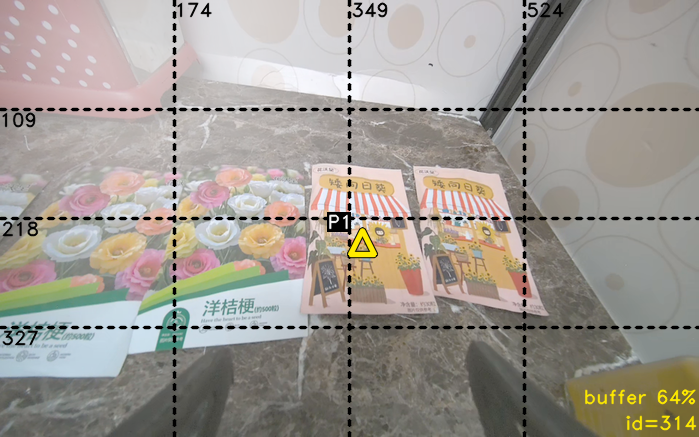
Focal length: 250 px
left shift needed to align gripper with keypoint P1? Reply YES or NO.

NO

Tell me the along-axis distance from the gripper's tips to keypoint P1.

14.1 cm

